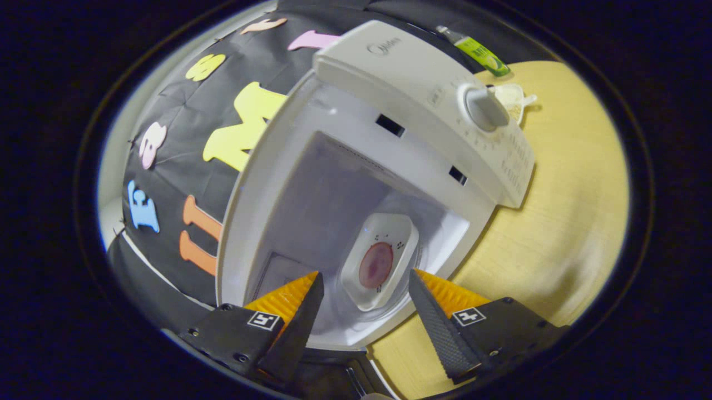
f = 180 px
Question: Please give distance of the white rectangular dish at [381, 261] from point [465, 233].
Answer: ~132 mm

Question: Find the distance between the white rectangular dish at [381, 261] and the camera.
Answer: ~249 mm

Question: How far away does point [405, 166] sit from the point where this was shot?
Answer: ~132 mm

Question: Of point [465, 233] and point [466, 164], is the latter farther from the camera? Write 1 for yes and 0 for no.
Answer: 0

Question: What's the range from the camera to point [302, 318]?
Answer: ~78 mm

Question: Give me the depth of point [464, 270].
Answer: ~178 mm

Question: Need depth of point [353, 107] from the camera.
Answer: ~107 mm

Question: Based on this photo, what's the distance between point [405, 166] and point [464, 270]?
Answer: ~167 mm

